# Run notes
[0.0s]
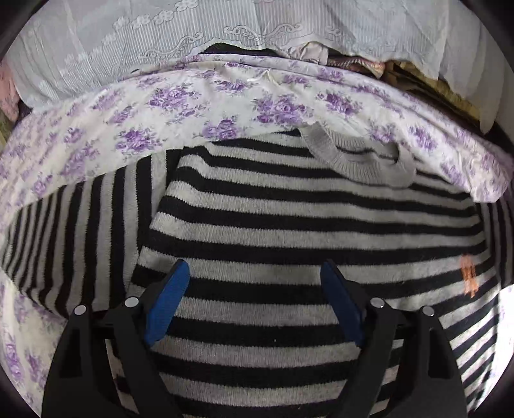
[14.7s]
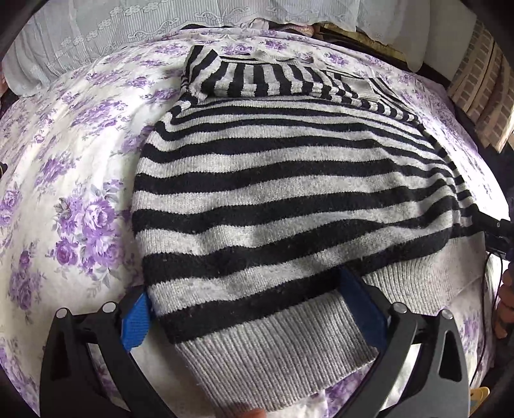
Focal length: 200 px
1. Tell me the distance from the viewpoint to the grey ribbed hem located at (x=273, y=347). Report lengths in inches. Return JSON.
{"result_in": 3.0}
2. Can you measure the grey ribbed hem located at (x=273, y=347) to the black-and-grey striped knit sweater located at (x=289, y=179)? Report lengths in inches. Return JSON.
{"result_in": 4.0}
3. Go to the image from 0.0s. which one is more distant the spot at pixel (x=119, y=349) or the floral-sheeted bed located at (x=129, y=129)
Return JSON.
{"result": "floral-sheeted bed located at (x=129, y=129)"}
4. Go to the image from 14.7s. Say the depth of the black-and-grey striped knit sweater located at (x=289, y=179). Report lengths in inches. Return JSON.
{"result_in": 5.1}
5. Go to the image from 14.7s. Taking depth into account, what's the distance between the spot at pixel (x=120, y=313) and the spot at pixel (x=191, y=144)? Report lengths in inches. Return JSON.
{"result_in": 4.8}
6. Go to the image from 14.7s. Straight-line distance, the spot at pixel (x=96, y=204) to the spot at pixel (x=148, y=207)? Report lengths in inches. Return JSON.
{"result_in": 1.9}
